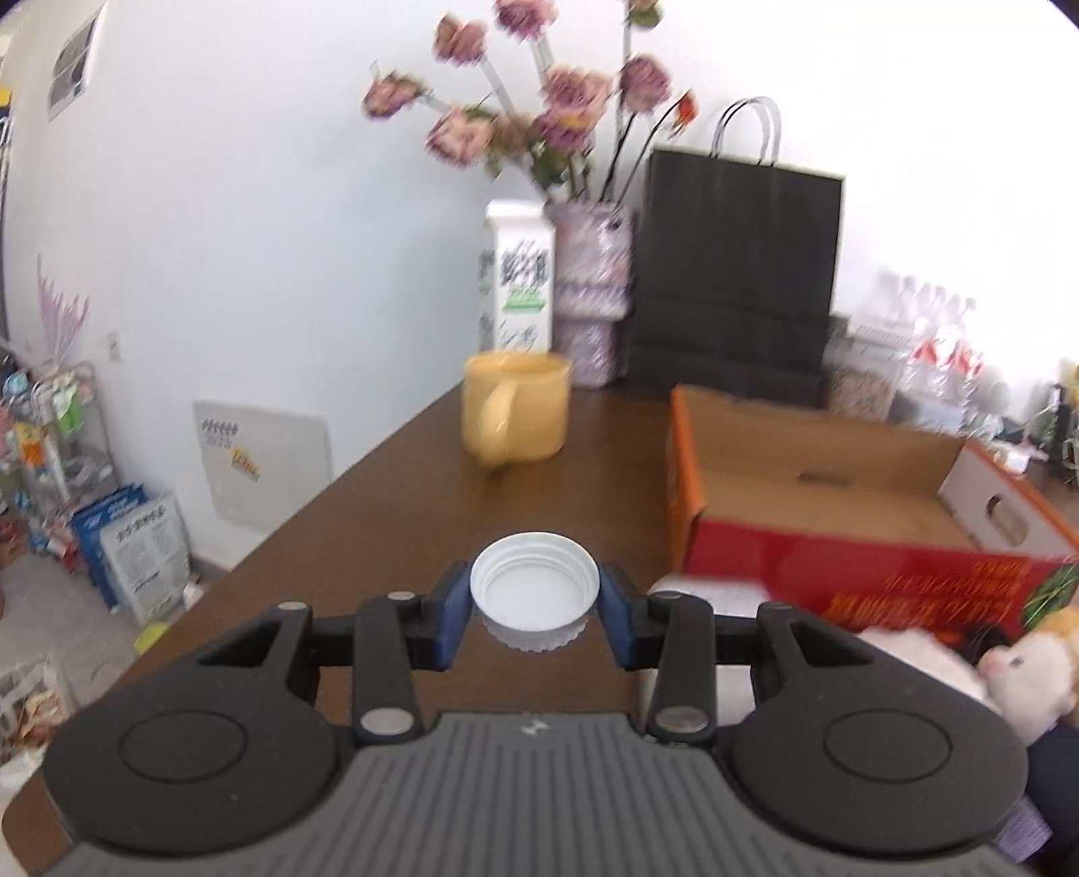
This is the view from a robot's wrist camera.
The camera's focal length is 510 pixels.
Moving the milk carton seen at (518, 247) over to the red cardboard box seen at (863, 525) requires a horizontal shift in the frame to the right.
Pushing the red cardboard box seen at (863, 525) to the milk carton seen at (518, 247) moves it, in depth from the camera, farther
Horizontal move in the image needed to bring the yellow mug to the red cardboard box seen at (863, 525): right.
